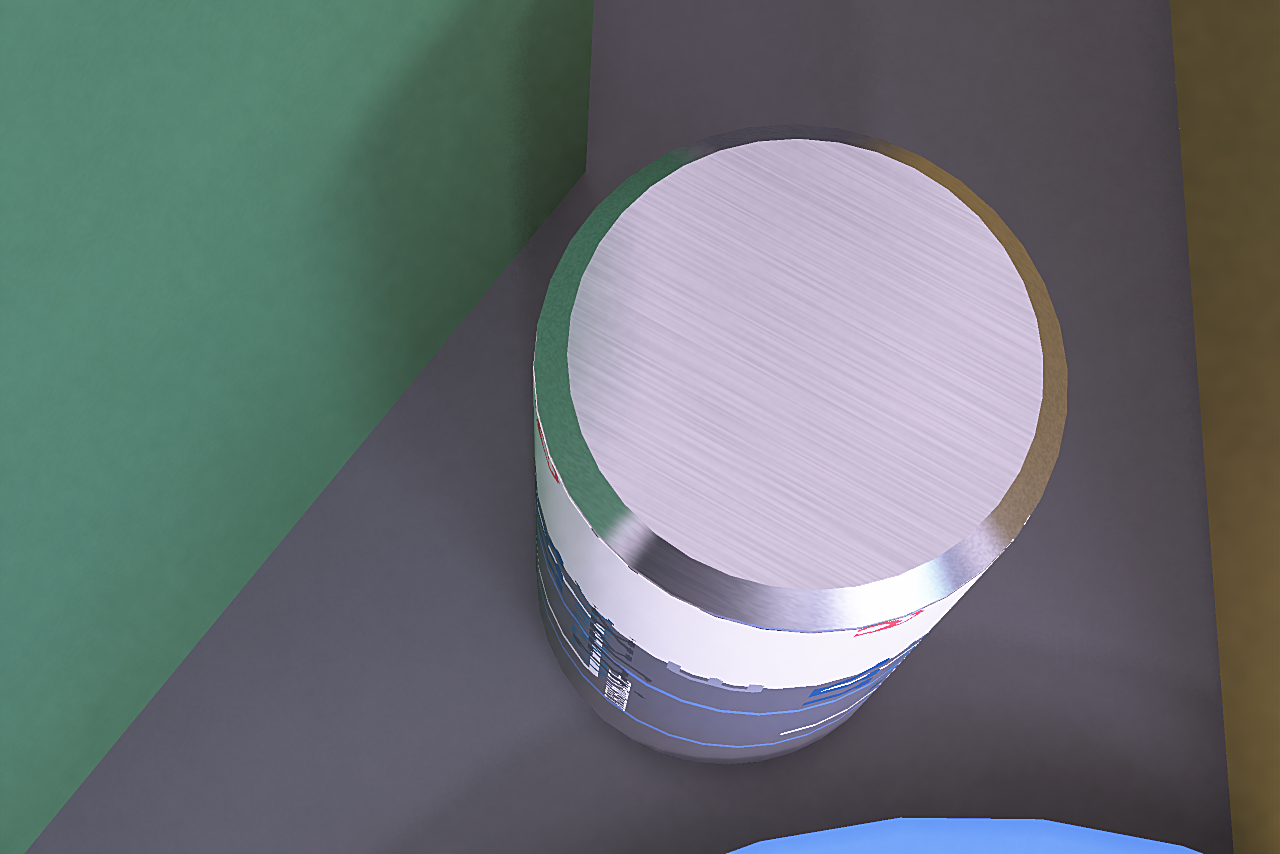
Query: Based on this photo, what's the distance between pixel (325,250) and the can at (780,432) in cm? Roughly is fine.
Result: approximately 8 centimeters
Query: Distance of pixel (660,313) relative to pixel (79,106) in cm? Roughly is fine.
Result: approximately 7 centimeters
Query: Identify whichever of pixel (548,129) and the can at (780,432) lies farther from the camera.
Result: pixel (548,129)
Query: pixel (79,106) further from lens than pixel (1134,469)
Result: no
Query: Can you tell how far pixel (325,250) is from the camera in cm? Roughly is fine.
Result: approximately 28 centimeters
